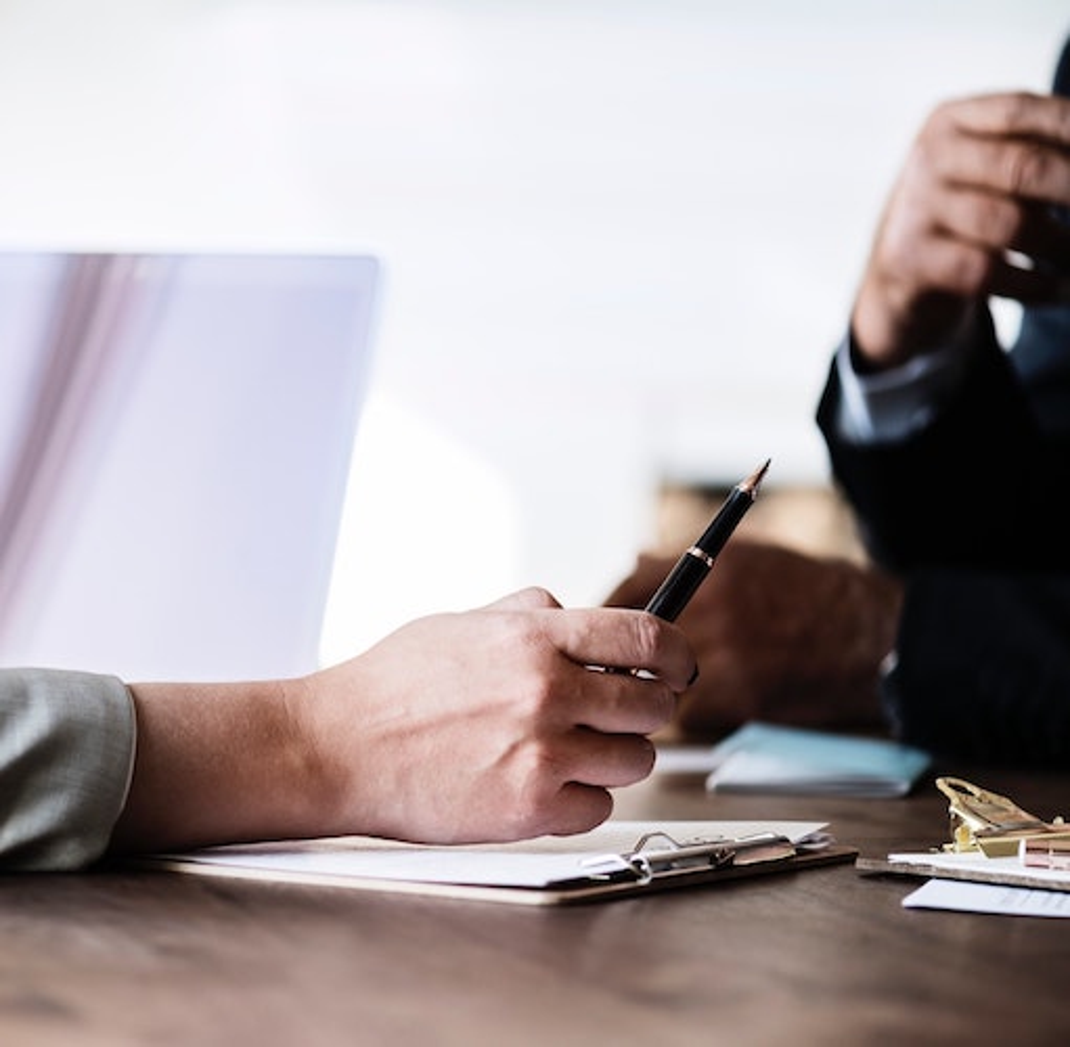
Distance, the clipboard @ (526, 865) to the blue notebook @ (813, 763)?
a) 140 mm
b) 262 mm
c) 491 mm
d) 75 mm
c
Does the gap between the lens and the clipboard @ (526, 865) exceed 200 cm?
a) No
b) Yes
a
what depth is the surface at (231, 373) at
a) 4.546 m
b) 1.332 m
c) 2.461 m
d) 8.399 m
b
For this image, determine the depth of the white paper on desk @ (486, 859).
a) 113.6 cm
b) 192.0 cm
a
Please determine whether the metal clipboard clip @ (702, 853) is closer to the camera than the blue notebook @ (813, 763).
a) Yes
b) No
a
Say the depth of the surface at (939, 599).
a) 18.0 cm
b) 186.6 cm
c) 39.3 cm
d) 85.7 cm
b
